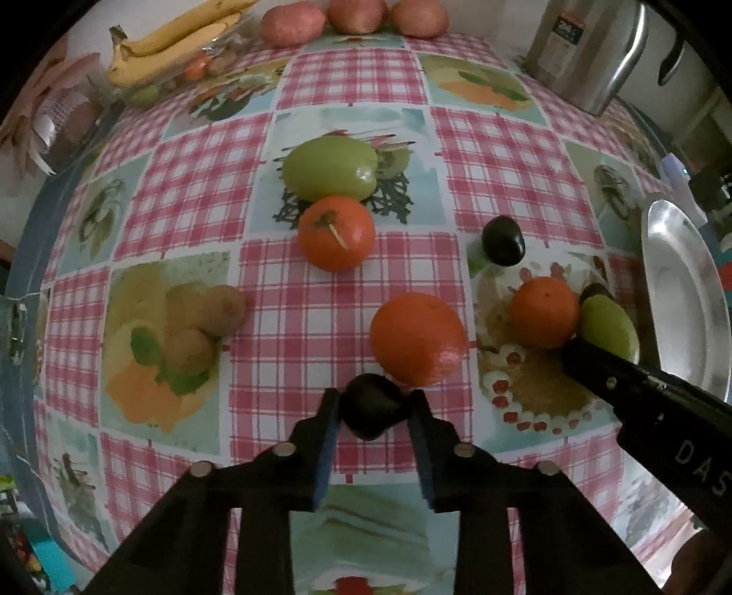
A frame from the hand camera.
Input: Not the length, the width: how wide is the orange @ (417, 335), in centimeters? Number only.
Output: 3.7
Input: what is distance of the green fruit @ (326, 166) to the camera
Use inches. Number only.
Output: 4.8
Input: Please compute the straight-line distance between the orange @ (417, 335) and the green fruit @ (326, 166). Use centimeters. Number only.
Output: 9.2
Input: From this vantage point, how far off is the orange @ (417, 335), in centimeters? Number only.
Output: 10.4
